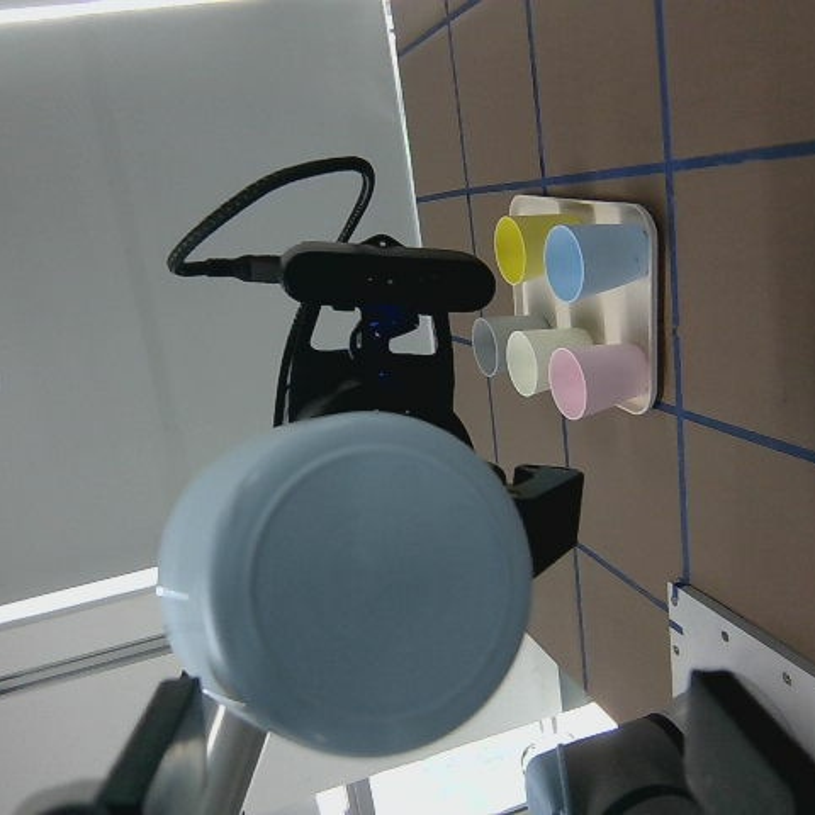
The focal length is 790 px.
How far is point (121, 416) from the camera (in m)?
2.278
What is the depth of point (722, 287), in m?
0.693
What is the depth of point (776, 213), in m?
0.616
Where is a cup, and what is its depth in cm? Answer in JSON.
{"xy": [591, 258], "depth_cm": 74.4}
